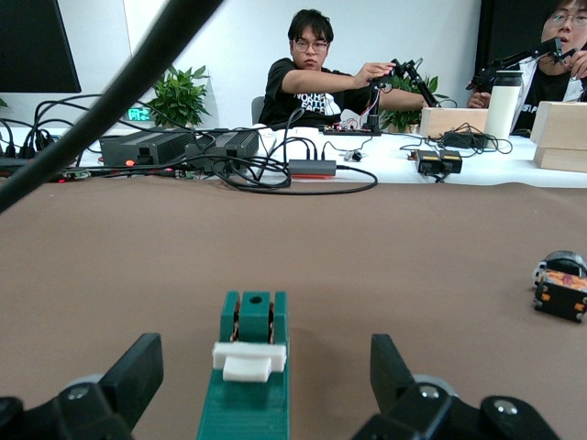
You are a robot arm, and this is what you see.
Depth of the switch at 246,371 from the viewer in m? Round it.

Its depth is about 0.18 m.

Need the camera-distance difference: the spot at 473,162 minus the spot at 197,346. (in m) Round it.

Depth difference is 0.62 m.

Need to know how much deeper the spot at 181,179 is than the spot at 432,270. (in m) Round it.

Just about 0.30 m.

please estimate depth for the spot at 443,309
(in m) Round it.

Around 0.30 m.

the spot at 511,90 vs the spot at 62,332, which is further away

The spot at 511,90, it's more distant.

Say how far the spot at 181,179 is from the switch at 246,371. (in m) Round it.

approx 0.55 m

